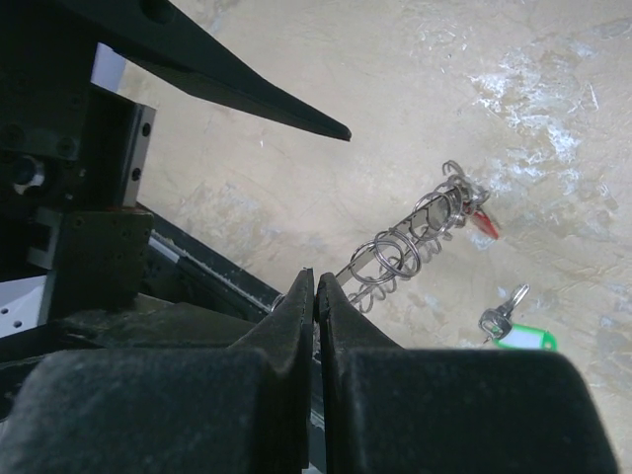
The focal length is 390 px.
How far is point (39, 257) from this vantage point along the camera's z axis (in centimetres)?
13.5

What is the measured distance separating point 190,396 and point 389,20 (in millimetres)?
424

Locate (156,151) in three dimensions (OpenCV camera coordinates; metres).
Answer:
(-0.229, -0.125, 0.532)

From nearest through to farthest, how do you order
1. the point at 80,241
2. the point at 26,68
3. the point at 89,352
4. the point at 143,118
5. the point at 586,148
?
the point at 89,352 < the point at 26,68 < the point at 80,241 < the point at 143,118 < the point at 586,148

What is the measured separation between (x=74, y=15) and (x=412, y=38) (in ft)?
1.108

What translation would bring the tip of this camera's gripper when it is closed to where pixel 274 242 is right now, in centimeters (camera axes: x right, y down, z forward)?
(-5.4, -1.6, 29.0)

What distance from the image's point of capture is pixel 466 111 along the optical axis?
1.130 ft

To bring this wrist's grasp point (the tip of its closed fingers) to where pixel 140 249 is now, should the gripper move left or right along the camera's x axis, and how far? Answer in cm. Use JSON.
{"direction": "left", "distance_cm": 8.2}

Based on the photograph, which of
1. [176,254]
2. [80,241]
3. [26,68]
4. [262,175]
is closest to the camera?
[26,68]

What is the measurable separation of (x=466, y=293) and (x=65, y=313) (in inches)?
11.84

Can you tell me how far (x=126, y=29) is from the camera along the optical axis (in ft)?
0.346

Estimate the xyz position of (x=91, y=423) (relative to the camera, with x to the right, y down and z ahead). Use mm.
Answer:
(-18, 14, 31)

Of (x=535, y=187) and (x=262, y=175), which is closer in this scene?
(x=535, y=187)

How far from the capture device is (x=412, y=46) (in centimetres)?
36.8

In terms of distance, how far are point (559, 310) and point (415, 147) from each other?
0.612ft

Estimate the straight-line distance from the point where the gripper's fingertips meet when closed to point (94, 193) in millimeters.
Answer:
104

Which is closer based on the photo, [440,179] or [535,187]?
[535,187]

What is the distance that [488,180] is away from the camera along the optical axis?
0.336 meters

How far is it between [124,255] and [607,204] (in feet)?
1.094

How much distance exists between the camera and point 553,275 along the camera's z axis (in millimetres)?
312

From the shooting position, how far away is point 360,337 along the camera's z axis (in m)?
0.085

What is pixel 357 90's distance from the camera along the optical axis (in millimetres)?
394

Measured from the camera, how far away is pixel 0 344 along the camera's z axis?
113 millimetres

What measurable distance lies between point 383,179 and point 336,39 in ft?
0.529

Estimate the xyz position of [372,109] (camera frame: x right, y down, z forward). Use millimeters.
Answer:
(50, -133, 386)

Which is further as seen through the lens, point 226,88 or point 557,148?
point 557,148

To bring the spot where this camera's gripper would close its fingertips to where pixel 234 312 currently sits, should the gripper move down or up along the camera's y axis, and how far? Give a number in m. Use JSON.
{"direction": "down", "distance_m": 0.067}
